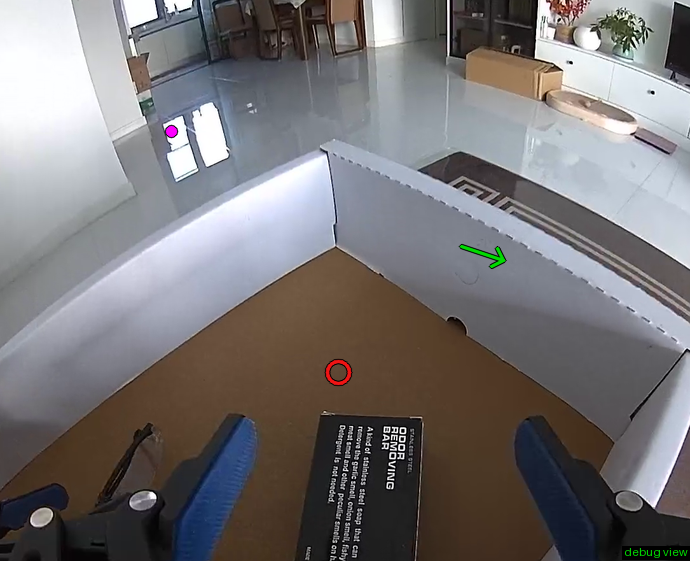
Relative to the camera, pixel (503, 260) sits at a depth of 8 inches.
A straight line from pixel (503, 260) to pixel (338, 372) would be 5 inches long.
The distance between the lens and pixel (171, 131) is 98 inches.
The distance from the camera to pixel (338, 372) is 10 inches.
